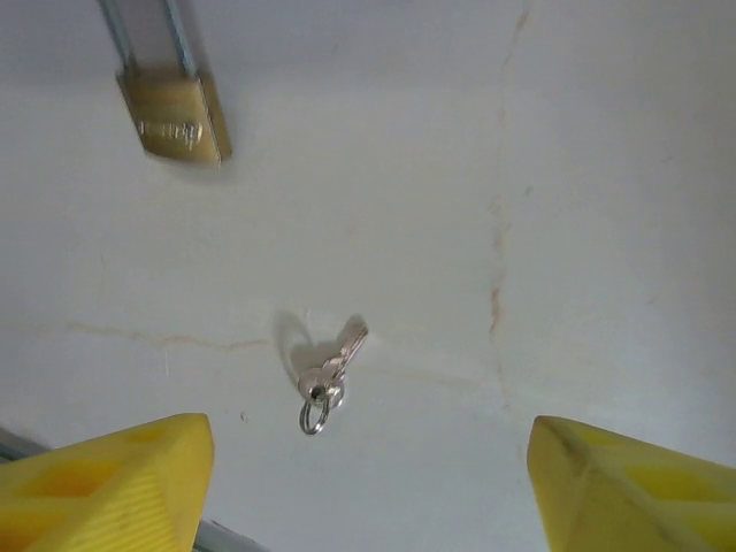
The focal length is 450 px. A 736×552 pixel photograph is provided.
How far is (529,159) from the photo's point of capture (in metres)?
0.120

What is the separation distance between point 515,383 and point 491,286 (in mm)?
30

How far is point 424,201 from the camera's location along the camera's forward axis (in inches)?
5.16

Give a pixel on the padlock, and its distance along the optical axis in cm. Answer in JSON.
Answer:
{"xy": [173, 115], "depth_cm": 13.1}

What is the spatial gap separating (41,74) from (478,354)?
7.30 inches

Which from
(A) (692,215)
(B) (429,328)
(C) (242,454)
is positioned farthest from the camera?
(C) (242,454)

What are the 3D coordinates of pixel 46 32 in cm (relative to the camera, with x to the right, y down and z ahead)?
(-11.5, -8.8, 16.2)

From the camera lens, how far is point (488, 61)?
0.119 m

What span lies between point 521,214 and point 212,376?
12.2 centimetres

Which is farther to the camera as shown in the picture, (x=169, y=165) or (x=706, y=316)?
(x=169, y=165)

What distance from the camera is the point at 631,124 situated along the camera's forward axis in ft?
0.366

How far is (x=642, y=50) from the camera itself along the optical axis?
108mm

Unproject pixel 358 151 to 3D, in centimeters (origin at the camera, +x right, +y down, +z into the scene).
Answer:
(-0.2, -3.7, 13.4)

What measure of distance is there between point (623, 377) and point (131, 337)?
0.172m

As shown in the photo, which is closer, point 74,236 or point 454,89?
point 454,89

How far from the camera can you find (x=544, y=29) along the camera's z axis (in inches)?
4.46

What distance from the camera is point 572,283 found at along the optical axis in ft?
0.403

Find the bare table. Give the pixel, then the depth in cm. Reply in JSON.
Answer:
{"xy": [598, 173], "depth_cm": 11.6}

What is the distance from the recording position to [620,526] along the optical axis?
0.063 meters

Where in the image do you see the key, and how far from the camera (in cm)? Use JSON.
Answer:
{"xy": [327, 374], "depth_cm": 15.2}
